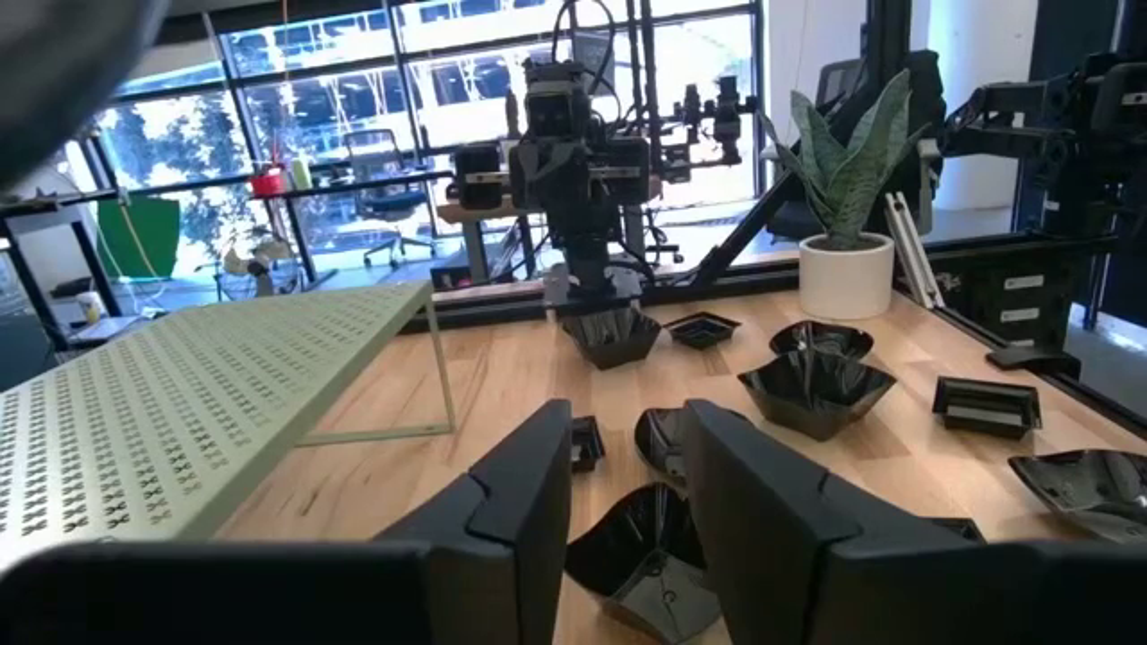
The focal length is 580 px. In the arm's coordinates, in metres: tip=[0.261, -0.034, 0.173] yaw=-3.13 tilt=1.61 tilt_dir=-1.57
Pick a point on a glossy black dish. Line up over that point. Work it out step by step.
Glossy black dish: pixel (1088, 482)
Where the gripper would land: below the image
Gap right in the image: about 0.255 m
Gap up in the image: about 0.185 m
Image right, in the arm's axes = (cos(yaw), sin(yaw)) = (cos(-3.13), sin(-3.13)) = (-1.000, -0.012)
Image up, in the arm's axes = (-sin(yaw), cos(yaw)) = (0.012, -1.000)
Move = gap right * image right + gap up * image up = 0.255 * (-1.000, -0.012) + 0.185 * (0.012, -1.000) = (-0.253, -0.188) m
Target = tip + move = (0.261, -0.034) + (-0.253, -0.188) = (0.008, -0.222) m
Length of the move = sqrt((-0.253)^2 + (-0.188)^2) = 0.315 m
Lined up to begin with (within 0.02 m)? 0.315 >= 0.02, so no
